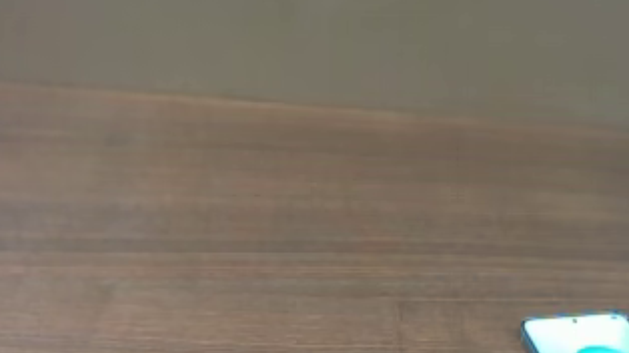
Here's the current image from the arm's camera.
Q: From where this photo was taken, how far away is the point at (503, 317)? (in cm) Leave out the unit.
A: 38
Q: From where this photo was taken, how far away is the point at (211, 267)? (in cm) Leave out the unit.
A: 40
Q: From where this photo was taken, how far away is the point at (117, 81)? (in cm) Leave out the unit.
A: 61
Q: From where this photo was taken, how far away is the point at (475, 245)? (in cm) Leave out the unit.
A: 44
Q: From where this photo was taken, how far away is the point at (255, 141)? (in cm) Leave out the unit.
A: 55
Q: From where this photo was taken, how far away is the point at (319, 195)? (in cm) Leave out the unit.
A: 48
